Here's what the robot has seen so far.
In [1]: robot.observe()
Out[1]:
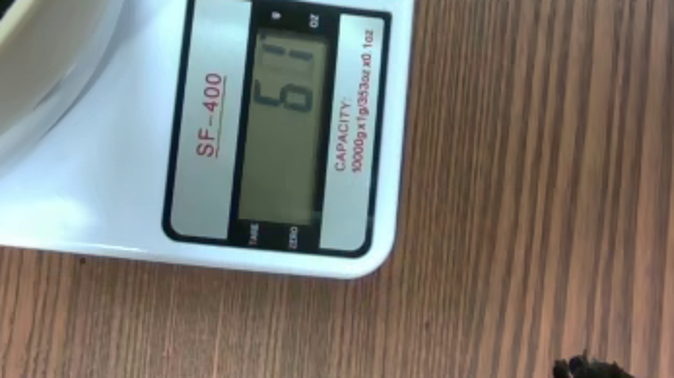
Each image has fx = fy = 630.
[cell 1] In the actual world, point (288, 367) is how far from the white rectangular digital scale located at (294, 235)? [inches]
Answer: Roughly 1.7 inches.
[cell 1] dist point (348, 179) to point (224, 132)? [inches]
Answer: Roughly 1.4 inches.
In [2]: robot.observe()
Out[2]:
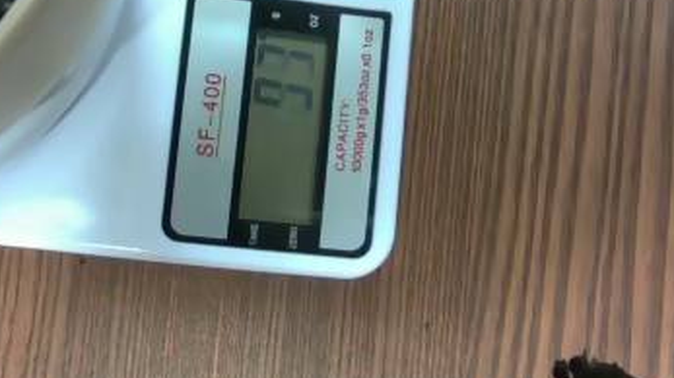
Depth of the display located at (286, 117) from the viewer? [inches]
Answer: Approximately 6.5 inches.
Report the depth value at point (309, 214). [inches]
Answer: Maybe 6.6 inches.
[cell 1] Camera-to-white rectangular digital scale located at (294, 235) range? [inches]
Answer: It's roughly 6.5 inches from the lens.
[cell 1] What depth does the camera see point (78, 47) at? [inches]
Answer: Maybe 4.3 inches.
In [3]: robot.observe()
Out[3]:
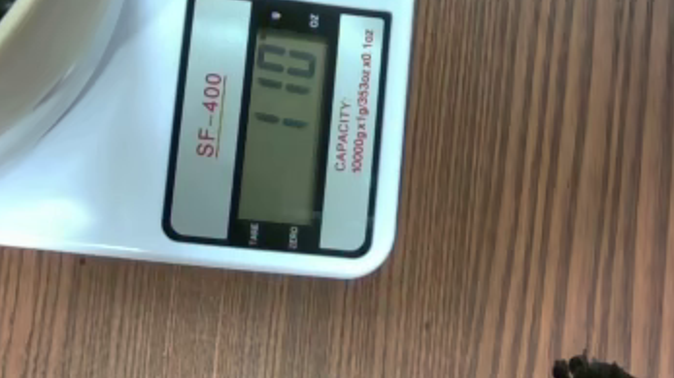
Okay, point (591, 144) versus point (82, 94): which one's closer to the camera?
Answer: Looks like point (82, 94).
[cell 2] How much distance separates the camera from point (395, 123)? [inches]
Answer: 6.7 inches, roughly.
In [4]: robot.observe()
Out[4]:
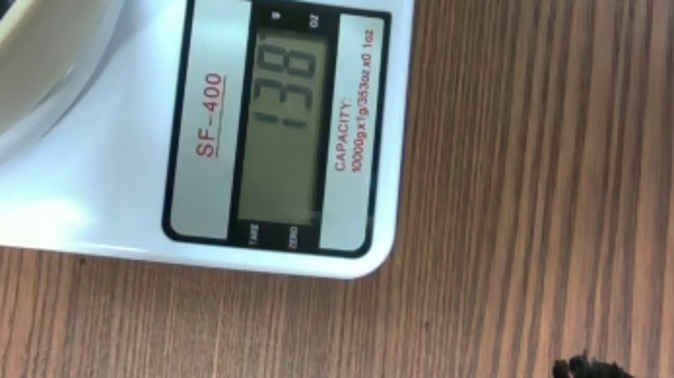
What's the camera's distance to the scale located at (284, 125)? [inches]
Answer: About 6.6 inches from the camera.
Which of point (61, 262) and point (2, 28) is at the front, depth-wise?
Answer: Point (2, 28) is closest.
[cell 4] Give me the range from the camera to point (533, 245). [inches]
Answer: 7.5 inches from the camera.
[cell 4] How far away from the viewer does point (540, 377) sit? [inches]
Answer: Depth: 7.4 inches.
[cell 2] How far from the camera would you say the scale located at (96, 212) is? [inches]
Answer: Somewhere near 6.2 inches.
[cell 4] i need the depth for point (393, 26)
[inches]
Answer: 6.9 inches from the camera.
